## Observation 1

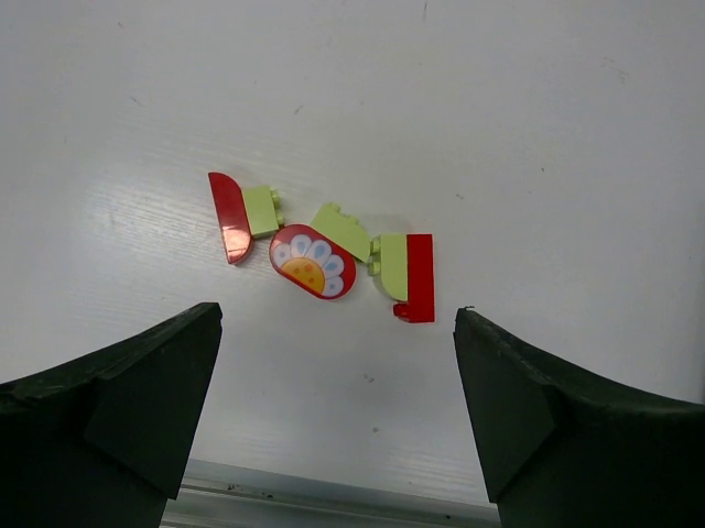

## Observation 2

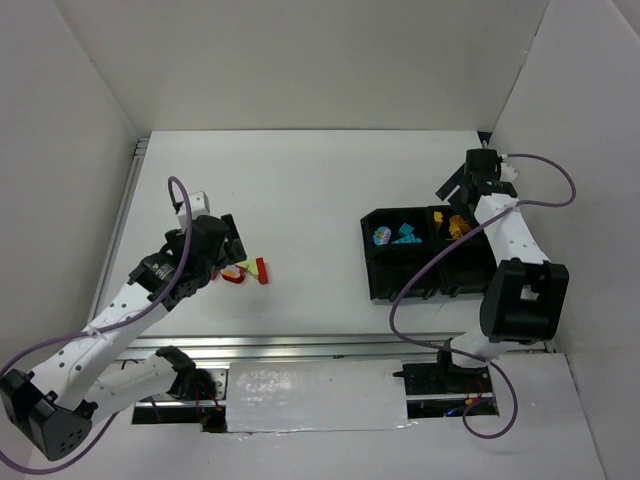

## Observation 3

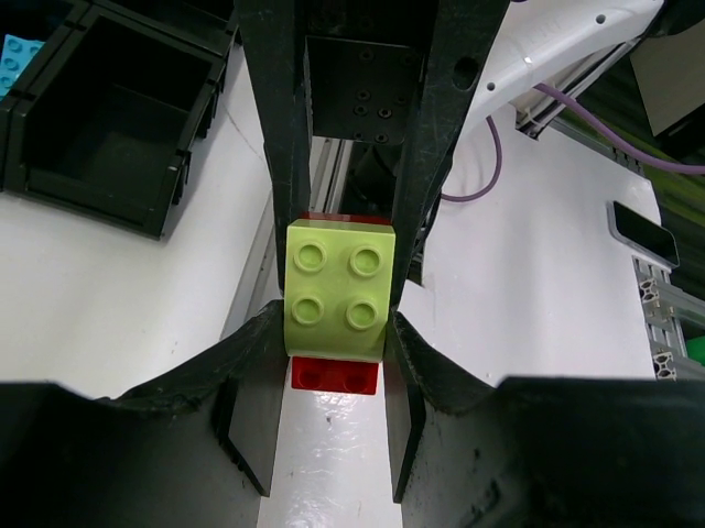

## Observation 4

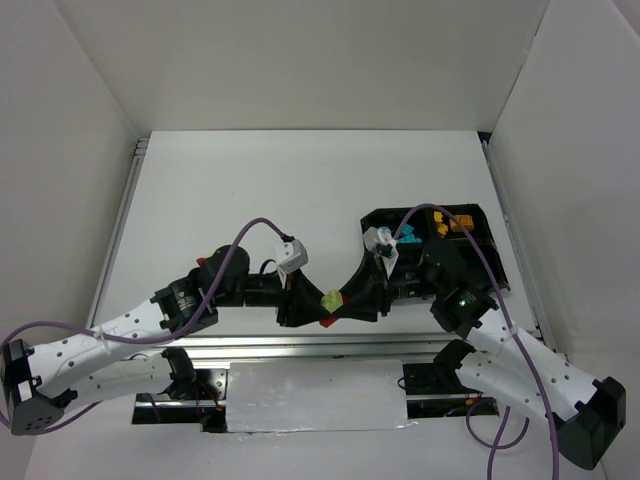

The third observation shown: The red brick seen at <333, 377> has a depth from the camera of 0.152m.
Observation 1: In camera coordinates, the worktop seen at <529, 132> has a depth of 0.357m.
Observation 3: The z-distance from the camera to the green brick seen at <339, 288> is 0.128m.
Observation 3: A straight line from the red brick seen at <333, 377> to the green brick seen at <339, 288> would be 0.041m long.
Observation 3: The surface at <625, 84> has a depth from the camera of 3.192m.
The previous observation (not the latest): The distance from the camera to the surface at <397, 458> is 0.102m.
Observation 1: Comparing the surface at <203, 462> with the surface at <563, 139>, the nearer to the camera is the surface at <203, 462>.
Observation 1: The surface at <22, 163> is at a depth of 0.298m.
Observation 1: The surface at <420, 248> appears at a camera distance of 0.308m.
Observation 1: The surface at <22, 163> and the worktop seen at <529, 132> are 0.383m apart.
